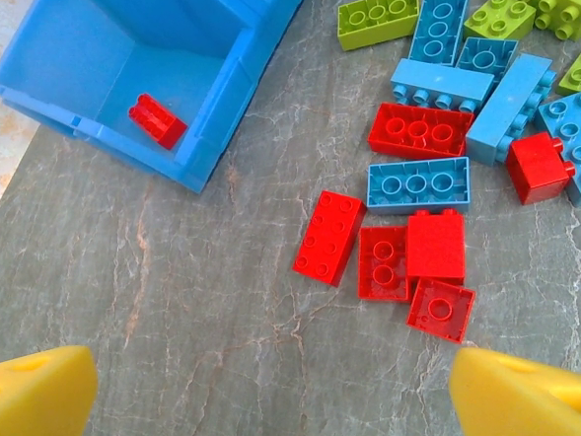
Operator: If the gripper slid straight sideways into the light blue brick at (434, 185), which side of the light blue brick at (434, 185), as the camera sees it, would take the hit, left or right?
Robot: Left
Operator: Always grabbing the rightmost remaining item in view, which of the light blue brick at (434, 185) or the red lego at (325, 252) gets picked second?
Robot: The red lego
